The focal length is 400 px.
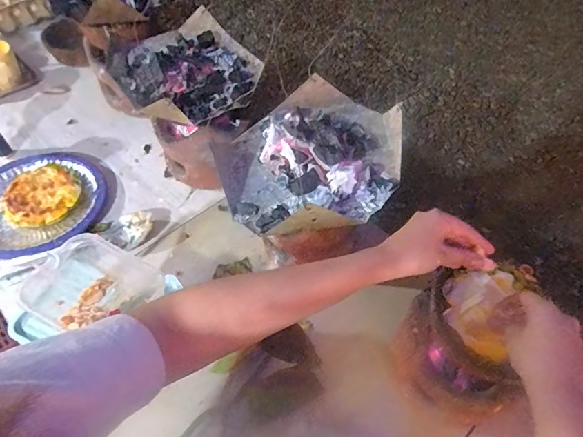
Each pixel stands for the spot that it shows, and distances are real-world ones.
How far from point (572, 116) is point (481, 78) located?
22.18 inches

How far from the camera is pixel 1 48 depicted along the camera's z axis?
38.63 inches

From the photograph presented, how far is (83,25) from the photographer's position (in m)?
0.806

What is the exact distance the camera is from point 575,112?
7.106 ft

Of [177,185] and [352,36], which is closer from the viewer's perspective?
[177,185]

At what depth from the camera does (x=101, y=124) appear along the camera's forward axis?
955 mm

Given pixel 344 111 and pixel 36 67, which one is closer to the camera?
pixel 344 111

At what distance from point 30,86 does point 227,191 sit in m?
0.767

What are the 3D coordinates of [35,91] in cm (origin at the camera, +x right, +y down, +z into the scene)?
(-63.2, -31.5, 101.9)

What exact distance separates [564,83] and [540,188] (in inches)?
35.10

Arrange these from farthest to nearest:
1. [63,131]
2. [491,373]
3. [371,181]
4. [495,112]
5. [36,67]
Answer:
[495,112]
[36,67]
[63,131]
[371,181]
[491,373]

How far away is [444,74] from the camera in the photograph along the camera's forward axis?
2.409 m

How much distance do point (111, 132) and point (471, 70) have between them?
229.6 centimetres

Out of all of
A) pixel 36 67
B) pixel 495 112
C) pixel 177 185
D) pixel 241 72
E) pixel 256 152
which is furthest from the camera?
pixel 495 112

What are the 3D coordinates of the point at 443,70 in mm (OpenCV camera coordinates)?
(962, -932, 2436)

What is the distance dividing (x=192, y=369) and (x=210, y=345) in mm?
29

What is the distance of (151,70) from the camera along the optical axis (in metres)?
0.679

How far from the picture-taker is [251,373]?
2.029 ft

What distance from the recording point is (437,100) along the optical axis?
2.266 meters

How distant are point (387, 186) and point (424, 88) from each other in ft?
6.689

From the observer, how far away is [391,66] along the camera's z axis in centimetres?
248.3

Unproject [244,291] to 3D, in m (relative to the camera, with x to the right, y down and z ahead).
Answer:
(-0.041, 0.064, 0.350)

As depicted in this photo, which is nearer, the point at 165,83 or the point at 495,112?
the point at 165,83
